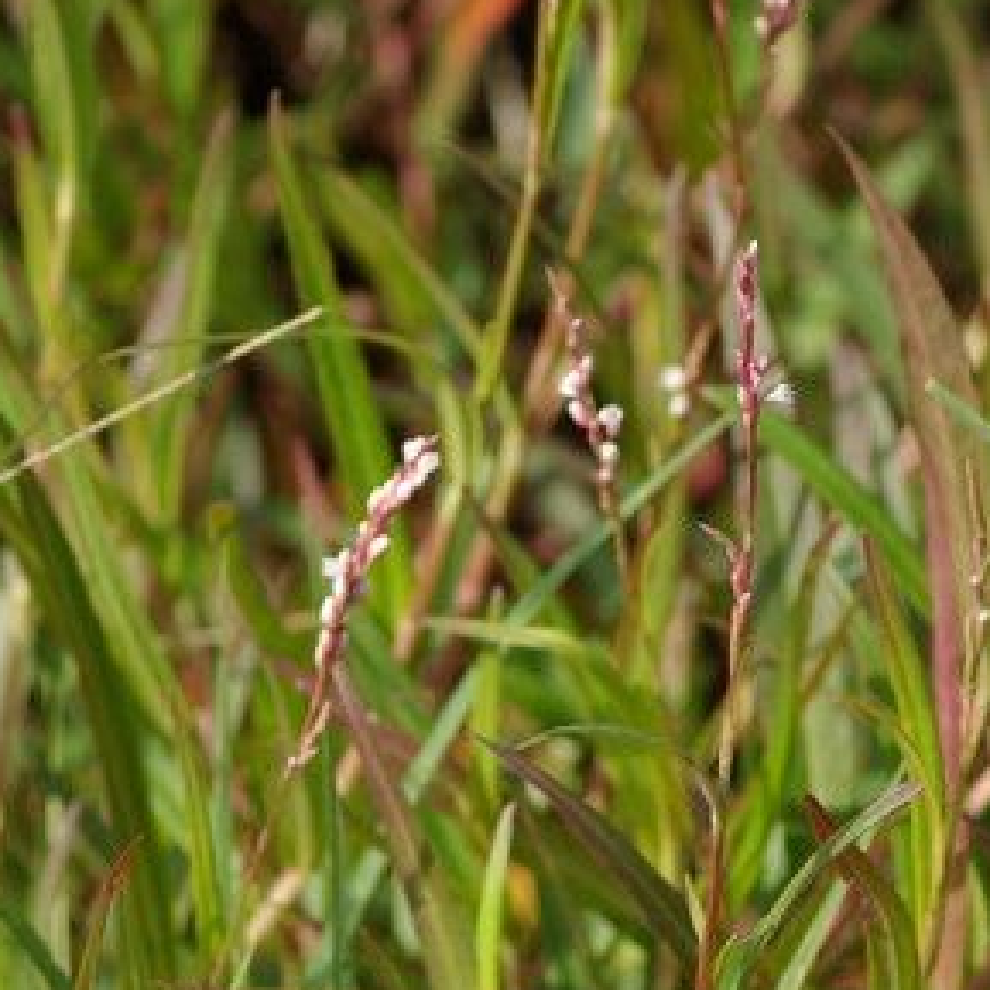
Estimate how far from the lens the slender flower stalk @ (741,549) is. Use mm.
around 529 millimeters
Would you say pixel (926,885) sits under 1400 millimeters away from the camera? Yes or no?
yes
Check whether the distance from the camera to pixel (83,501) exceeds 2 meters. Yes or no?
no
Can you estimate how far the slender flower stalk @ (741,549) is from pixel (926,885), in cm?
around 9.1 centimeters
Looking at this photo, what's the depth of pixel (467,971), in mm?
around 612 millimeters
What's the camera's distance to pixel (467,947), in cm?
around 61.4 centimeters
